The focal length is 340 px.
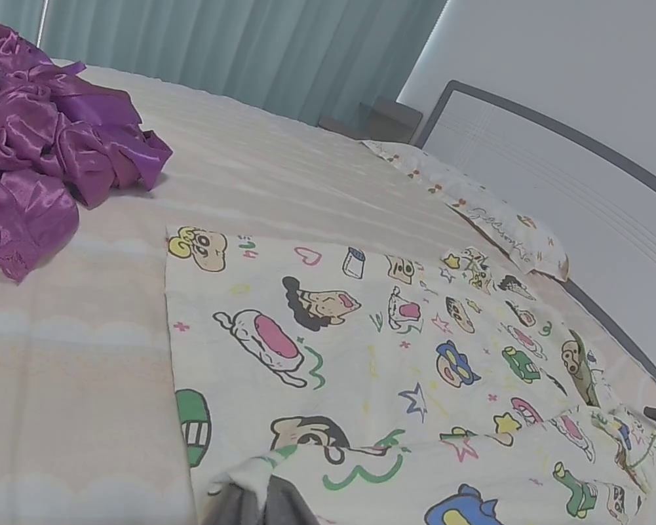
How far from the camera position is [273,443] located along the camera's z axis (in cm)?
11.7

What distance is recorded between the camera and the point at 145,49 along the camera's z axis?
3.487 feet

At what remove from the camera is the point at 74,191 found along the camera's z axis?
0.677 ft

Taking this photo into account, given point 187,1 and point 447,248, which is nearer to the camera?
point 447,248

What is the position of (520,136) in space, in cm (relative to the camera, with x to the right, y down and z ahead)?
(76.3, -49.9, 126.0)

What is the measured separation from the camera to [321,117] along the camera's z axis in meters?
1.698

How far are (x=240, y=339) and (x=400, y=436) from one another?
93mm

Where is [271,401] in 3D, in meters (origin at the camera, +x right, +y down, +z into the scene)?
(-0.024, 0.061, 0.140)

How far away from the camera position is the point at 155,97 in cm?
65.6

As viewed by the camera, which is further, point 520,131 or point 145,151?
point 520,131

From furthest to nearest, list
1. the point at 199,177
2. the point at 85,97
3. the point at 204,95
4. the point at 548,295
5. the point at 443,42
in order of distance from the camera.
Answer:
the point at 443,42 > the point at 204,95 > the point at 548,295 > the point at 199,177 > the point at 85,97

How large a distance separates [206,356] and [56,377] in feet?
0.219

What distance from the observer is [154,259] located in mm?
191

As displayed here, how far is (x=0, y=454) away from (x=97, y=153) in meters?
0.205

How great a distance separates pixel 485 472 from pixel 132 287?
20.0 cm

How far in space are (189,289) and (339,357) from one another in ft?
0.306

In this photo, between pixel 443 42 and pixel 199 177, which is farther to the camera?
pixel 443 42

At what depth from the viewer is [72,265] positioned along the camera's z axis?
0.154 m

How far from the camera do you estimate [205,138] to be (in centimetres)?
47.8

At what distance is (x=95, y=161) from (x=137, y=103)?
1.509ft

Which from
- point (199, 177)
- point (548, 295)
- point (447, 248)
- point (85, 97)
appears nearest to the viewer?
point (85, 97)

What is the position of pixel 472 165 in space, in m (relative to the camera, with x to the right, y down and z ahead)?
(0.606, -0.405, 1.387)

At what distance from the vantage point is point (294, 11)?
127.2 centimetres
